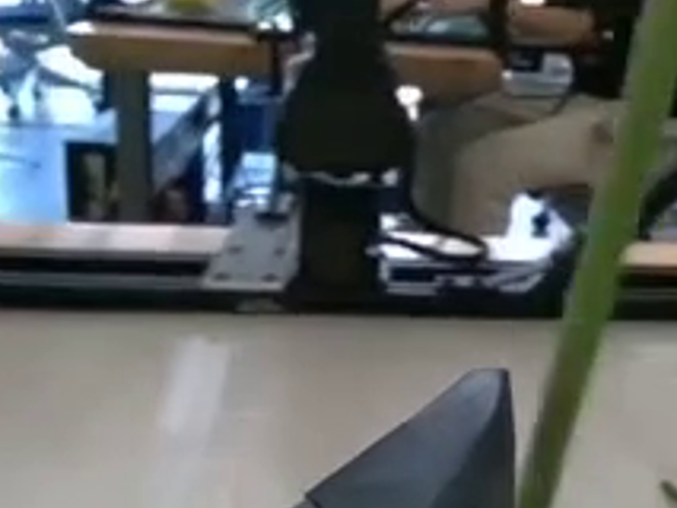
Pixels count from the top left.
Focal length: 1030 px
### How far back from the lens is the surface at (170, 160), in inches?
91.0 inches

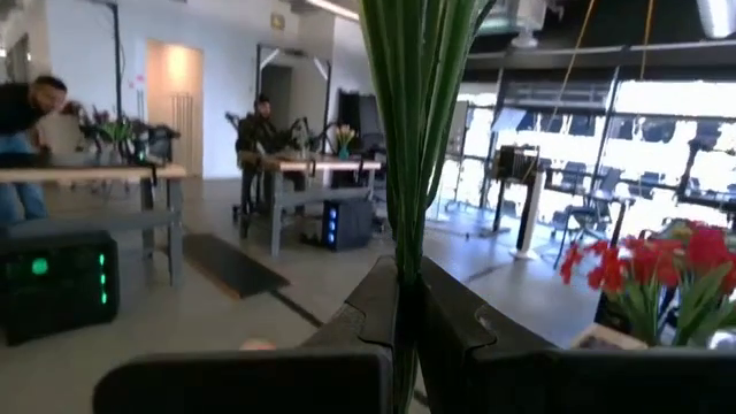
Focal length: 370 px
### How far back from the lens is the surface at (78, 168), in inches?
80.8 inches

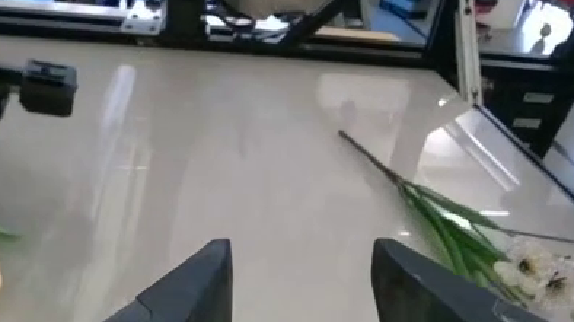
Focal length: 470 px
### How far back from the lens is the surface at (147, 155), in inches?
16.0 inches

